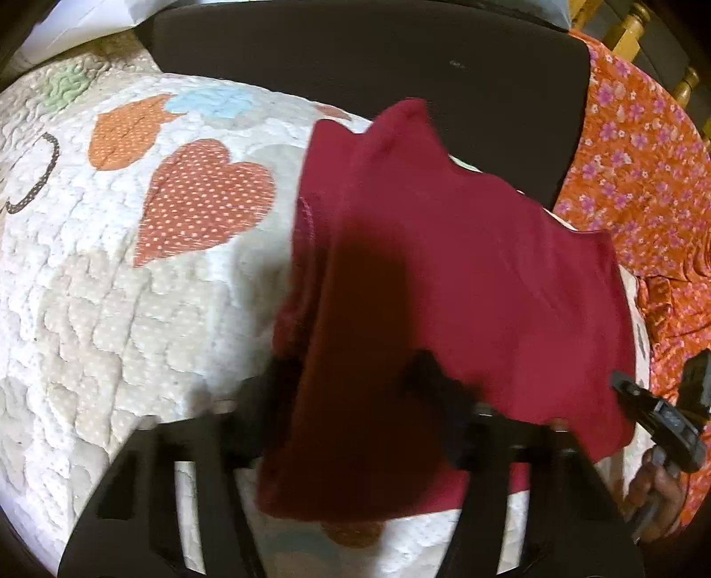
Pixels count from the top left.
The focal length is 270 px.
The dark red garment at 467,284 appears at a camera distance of 146 millimetres.
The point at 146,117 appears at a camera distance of 144 millimetres.
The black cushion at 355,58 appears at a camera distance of 215 millimetres.
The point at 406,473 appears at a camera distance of 101 millimetres.
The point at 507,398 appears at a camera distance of 131 millimetres.
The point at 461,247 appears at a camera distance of 155 millimetres.
